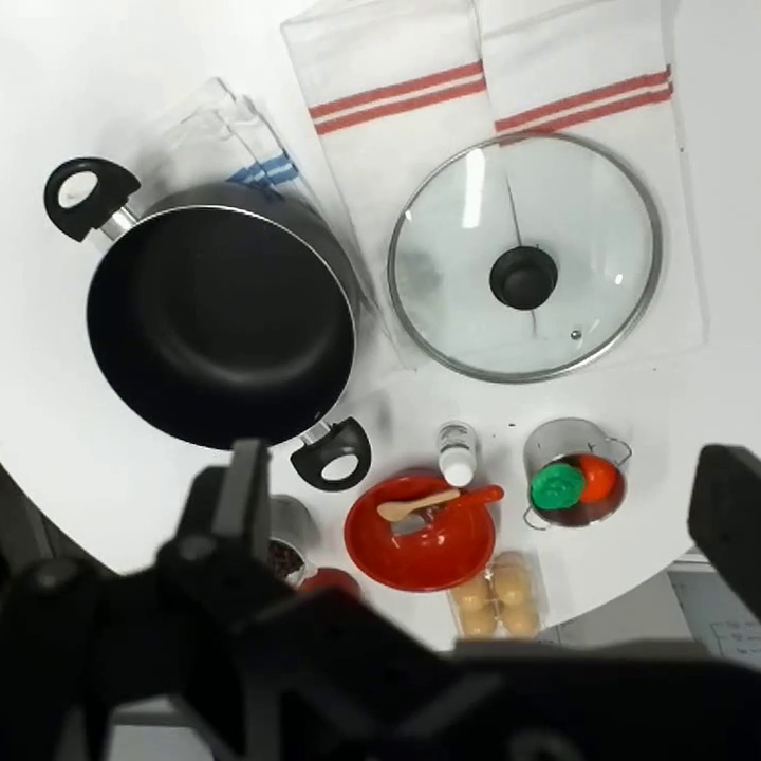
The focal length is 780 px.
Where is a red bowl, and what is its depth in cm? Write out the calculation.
Location: (422, 545)
Edges: (344, 533), (494, 533)
Size in the image = 494 - 344 = 150 px
Physical size ~ 16.4 cm
Depth = focal length * physical size / size in the image = 780 * 16.4 / 150 = 85.3 cm
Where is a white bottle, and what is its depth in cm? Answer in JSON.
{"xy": [459, 455], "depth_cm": 78.3}
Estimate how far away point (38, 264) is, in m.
0.78
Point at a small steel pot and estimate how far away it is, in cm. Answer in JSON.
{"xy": [570, 440], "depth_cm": 79.3}
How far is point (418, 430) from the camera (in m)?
0.84
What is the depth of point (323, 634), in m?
0.09
